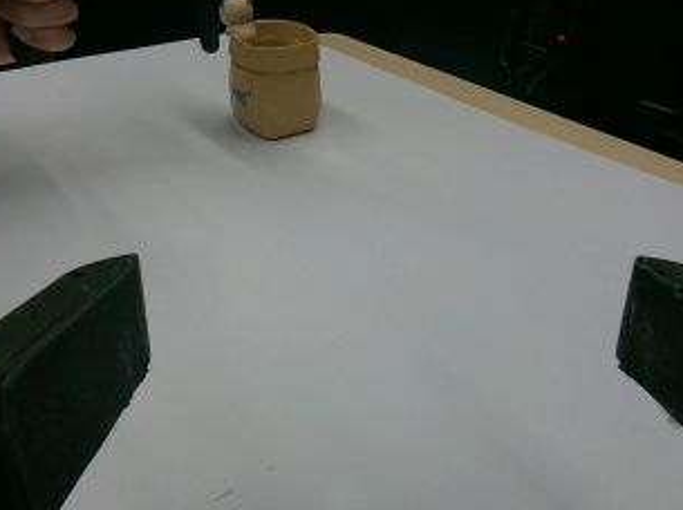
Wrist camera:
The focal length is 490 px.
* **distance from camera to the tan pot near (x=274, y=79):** 37.6cm
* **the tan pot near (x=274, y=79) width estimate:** 7.2cm
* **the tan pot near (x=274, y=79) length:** 10.4cm
